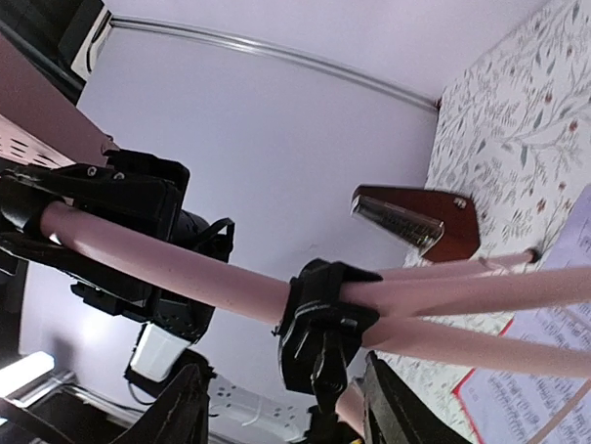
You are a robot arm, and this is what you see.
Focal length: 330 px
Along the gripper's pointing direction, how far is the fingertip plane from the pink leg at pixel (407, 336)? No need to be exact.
3 cm
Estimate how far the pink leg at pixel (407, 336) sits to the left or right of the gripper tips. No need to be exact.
5 cm to the right
